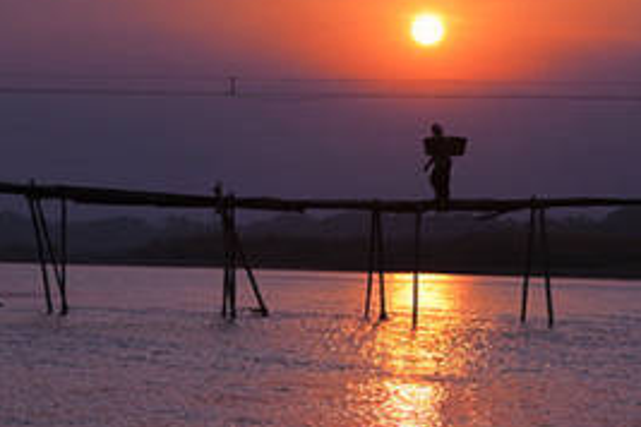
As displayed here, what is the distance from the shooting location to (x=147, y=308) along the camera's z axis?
60.8 m

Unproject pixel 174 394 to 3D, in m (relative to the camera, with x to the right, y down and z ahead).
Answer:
(-2.26, 2.80, 24.55)

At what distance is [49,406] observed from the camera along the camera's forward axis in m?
22.2

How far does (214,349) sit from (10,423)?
16.0 metres

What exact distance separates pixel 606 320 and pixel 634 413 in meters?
32.2

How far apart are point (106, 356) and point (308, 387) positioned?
27.0 feet

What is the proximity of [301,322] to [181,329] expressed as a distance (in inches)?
218

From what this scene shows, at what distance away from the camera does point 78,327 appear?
147ft

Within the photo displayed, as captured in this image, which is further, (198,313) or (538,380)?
(198,313)

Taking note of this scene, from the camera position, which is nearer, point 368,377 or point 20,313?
point 368,377

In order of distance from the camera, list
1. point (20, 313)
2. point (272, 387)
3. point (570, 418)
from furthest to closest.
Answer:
point (20, 313) > point (272, 387) > point (570, 418)

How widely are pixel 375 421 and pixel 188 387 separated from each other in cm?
543

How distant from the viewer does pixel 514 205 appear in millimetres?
40021

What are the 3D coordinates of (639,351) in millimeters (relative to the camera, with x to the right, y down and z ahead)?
(7488, 3239, 36924)

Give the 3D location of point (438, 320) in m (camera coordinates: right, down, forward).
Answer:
(4.00, 3.64, 53.71)

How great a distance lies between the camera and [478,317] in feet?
184

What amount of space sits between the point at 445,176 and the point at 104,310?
23.1 m

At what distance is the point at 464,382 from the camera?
91.3 ft

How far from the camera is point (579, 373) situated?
99.9 feet

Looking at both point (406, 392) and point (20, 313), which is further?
point (20, 313)

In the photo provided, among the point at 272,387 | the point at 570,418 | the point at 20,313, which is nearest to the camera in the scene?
the point at 570,418

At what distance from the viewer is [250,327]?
45.5 metres

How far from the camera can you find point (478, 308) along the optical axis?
218 feet
